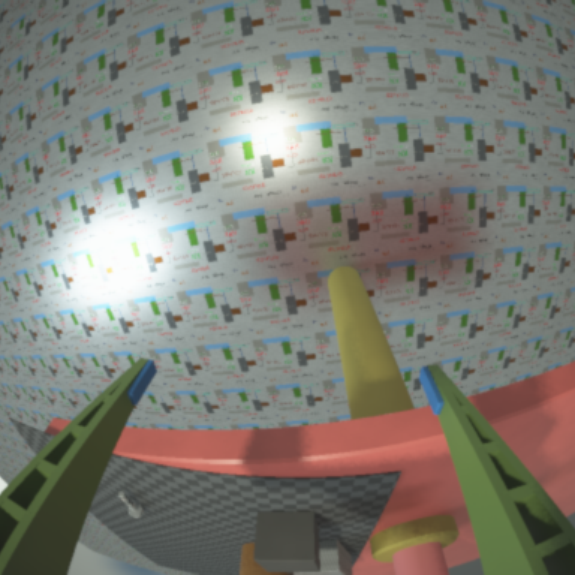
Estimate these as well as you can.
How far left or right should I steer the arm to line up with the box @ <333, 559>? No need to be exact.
Looks like 3 cm to the right.
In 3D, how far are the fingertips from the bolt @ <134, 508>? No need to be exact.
23 cm from the fingertips.
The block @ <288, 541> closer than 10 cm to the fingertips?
nope
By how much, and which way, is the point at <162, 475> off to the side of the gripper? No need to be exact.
9 cm to the left or so.
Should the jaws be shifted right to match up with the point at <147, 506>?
nope
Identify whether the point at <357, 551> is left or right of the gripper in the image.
Going by the photo, right.
